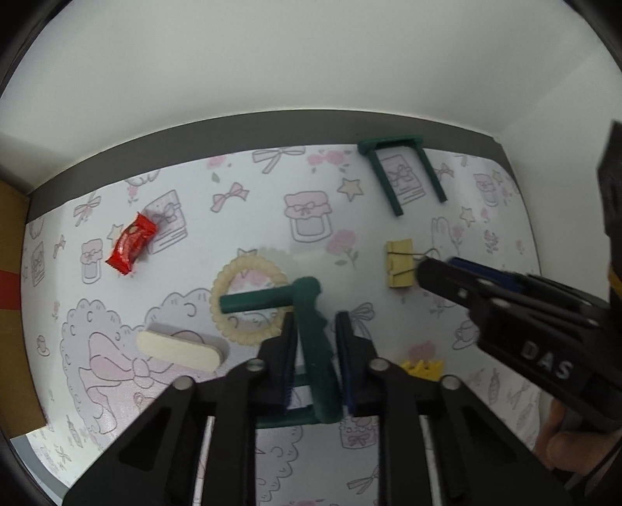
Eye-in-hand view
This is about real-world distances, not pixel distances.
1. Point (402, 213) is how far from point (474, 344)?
About 0.121 meters apart.
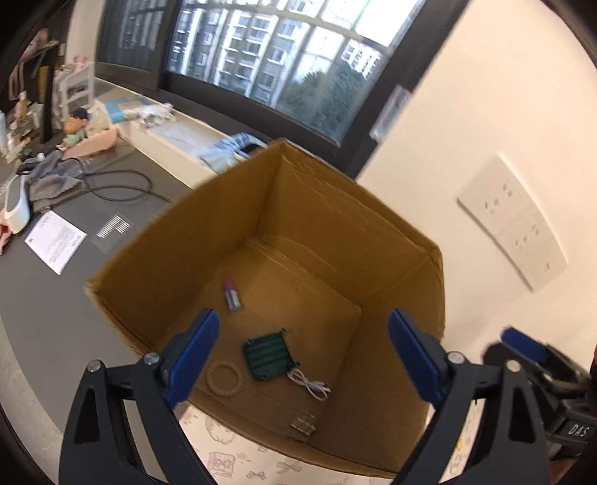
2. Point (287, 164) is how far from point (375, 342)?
About 0.279 meters apart.
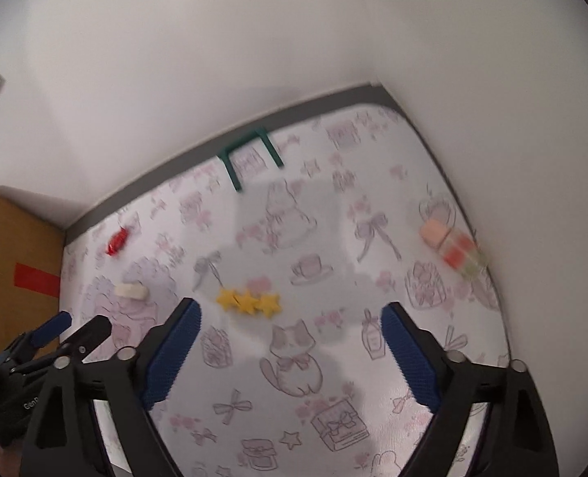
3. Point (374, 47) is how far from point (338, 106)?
About 0.090 meters apart.
